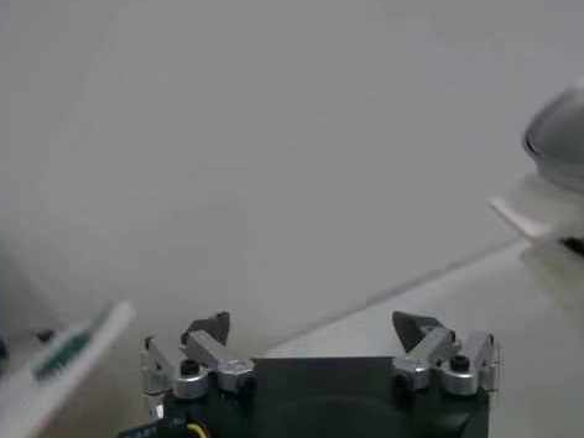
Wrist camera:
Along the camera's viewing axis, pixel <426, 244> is 623 mm out.
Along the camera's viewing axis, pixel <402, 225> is 617 mm out.
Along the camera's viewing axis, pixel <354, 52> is 548 mm out.
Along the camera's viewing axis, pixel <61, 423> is 803 mm out.
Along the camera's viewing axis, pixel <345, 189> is 607 mm out.
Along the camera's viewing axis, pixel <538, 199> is 281 mm out.
